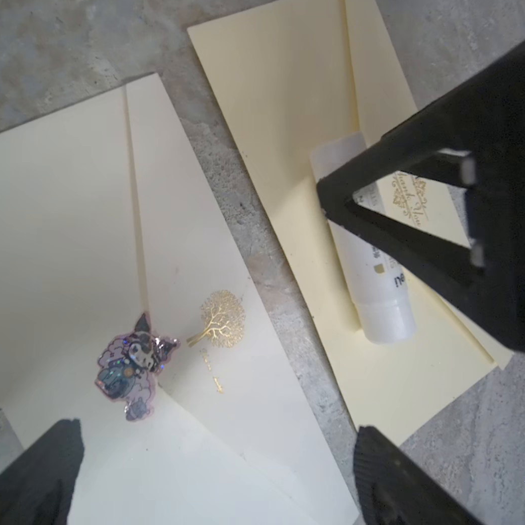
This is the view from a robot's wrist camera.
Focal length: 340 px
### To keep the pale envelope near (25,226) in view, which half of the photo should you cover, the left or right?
Right

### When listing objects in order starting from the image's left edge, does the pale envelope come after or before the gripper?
Before

